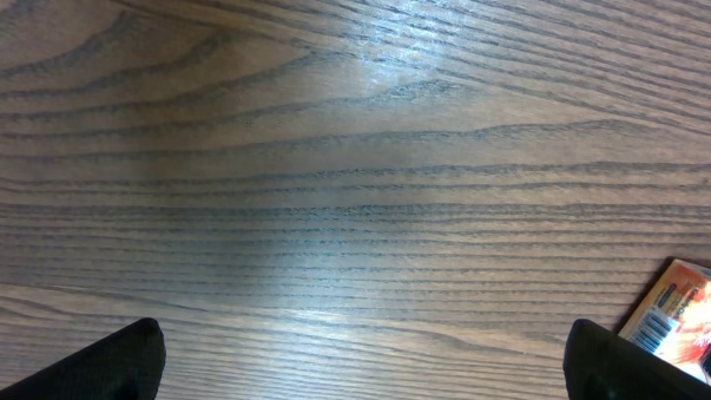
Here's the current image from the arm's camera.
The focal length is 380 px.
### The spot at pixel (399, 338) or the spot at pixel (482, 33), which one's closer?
spot at pixel (482, 33)

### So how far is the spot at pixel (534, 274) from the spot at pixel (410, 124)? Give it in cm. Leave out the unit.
10.4

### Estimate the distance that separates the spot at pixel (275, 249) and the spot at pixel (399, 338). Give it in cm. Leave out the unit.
8.3

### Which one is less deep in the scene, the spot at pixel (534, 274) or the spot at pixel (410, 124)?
spot at pixel (410, 124)

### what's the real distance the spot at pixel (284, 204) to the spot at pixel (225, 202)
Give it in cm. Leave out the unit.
2.5

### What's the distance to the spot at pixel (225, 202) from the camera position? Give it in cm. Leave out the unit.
16.2

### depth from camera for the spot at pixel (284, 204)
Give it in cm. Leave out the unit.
16.5

